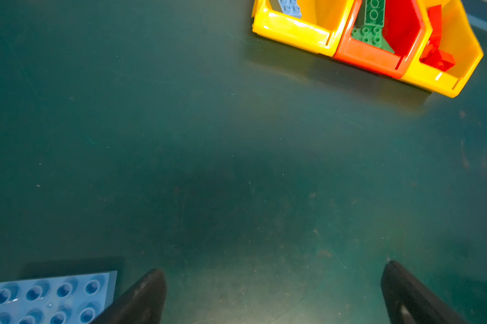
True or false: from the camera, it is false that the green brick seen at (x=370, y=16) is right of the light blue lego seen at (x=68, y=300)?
false
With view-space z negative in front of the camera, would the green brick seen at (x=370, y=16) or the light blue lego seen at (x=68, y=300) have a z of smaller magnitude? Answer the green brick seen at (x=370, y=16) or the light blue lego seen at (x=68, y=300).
the light blue lego
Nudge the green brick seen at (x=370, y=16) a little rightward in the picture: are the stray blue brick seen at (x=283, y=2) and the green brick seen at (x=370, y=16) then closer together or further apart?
further apart
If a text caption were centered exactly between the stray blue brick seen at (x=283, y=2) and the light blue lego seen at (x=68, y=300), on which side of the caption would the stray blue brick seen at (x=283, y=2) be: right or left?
right
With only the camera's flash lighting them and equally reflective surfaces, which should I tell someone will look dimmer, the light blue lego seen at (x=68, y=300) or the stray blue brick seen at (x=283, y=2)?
the stray blue brick
